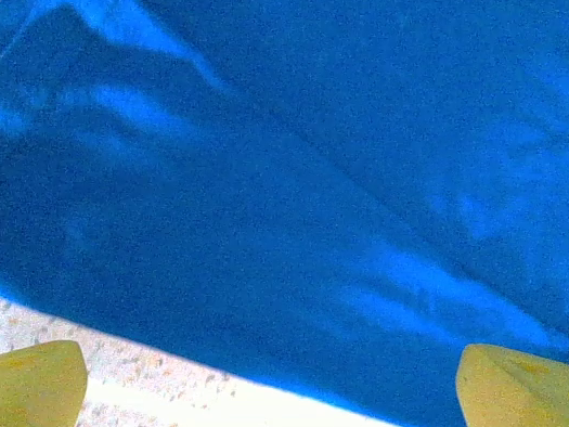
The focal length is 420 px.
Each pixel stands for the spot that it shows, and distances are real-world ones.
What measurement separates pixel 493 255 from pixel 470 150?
0.068 metres

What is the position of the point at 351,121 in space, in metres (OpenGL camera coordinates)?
(0.031, 0.043, -0.200)

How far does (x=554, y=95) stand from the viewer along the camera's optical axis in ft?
0.877

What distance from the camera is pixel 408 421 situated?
245 millimetres

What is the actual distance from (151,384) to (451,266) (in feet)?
0.561

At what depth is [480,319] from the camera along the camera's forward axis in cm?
26.2

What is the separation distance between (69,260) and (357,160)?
133mm

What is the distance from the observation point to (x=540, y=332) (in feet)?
0.953

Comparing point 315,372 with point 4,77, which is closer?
point 4,77

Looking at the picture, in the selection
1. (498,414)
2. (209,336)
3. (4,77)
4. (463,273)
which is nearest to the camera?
(498,414)

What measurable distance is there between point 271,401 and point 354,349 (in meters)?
0.050

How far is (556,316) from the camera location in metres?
0.300

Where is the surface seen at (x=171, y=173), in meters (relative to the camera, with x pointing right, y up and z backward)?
(-0.044, 0.015, -0.163)

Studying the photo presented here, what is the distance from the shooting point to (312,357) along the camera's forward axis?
0.679 feet

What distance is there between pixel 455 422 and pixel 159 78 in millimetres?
259

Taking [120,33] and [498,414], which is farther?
[120,33]

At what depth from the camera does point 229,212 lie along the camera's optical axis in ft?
0.580

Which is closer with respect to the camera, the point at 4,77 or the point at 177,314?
the point at 4,77

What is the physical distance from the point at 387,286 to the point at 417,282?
0.021 m

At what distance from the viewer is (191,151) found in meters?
0.165

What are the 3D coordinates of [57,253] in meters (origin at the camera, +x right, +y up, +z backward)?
(-0.082, -0.014, -0.148)

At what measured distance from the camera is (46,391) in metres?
0.077

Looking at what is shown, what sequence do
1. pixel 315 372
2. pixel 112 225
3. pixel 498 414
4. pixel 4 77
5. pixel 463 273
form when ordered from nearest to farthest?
pixel 498 414 → pixel 4 77 → pixel 112 225 → pixel 315 372 → pixel 463 273
